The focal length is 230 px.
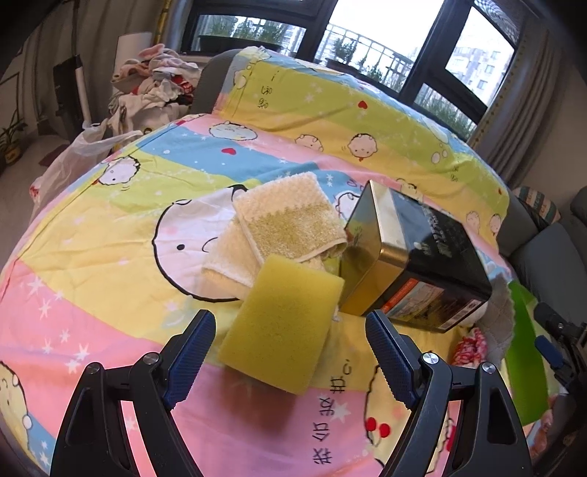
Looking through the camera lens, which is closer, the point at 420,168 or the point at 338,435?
the point at 338,435

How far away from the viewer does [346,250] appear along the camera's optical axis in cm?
24.4

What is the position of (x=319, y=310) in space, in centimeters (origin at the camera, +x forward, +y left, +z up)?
(15.0, -2.0, -4.0)

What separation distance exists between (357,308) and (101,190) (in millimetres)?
322

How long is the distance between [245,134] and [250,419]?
44.7 cm

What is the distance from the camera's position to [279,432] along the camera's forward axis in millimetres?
120

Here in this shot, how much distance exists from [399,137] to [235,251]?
51.2 centimetres

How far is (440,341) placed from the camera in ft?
0.698

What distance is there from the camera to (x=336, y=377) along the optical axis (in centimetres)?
16.2

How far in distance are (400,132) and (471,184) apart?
0.900 ft

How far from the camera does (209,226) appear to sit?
0.226 meters

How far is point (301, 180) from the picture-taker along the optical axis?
22.0 cm

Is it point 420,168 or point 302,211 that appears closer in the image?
point 302,211

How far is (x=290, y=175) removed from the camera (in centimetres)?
33.7

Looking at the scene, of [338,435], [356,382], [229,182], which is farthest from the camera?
[229,182]

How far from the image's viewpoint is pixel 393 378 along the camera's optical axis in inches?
2.98

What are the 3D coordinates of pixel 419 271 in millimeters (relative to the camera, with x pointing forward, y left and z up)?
(152, -98, -15)

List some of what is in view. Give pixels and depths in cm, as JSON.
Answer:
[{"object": "thick yellow rectangular sponge", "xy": [282, 322], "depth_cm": 14.3}, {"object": "striped cartoon-print bedsheet", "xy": [110, 257], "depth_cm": 16.0}]
